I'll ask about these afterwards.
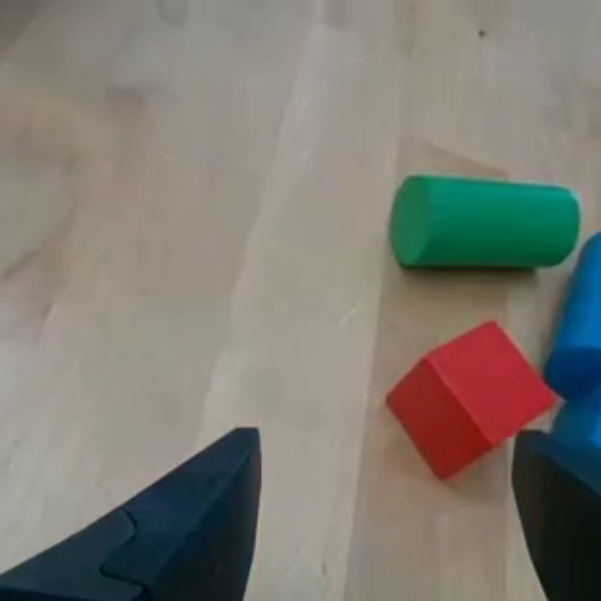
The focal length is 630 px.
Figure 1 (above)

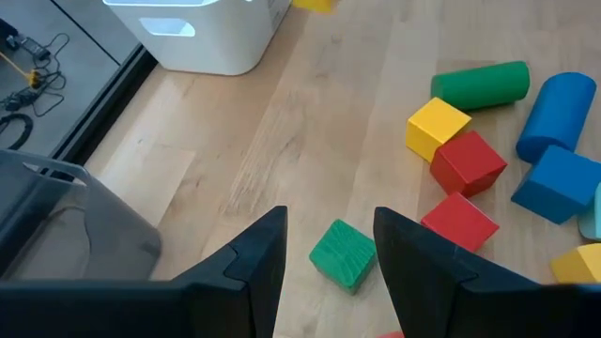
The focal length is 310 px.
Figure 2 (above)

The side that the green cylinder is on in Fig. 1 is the right.
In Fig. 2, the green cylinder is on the right.
